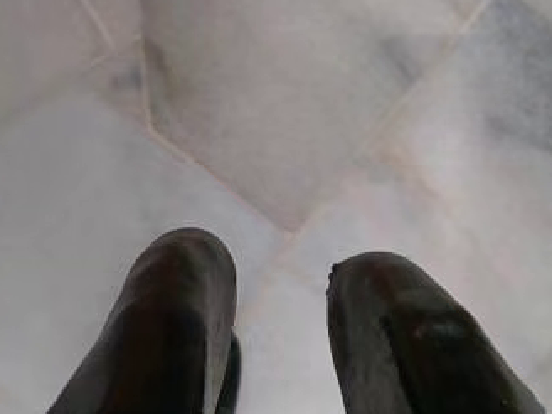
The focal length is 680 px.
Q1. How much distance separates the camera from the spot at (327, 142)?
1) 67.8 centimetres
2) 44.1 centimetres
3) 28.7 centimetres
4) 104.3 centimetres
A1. 1

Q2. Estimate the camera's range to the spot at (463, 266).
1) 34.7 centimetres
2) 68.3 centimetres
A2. 2

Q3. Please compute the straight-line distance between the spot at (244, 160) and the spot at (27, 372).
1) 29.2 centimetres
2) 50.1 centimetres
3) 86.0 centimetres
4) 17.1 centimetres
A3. 1

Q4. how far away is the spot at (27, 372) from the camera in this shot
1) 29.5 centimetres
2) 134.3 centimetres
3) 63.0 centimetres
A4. 3

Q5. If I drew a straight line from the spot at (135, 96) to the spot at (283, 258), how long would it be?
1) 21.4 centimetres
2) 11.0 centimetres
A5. 1

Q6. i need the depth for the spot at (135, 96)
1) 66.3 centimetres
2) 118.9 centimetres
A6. 1

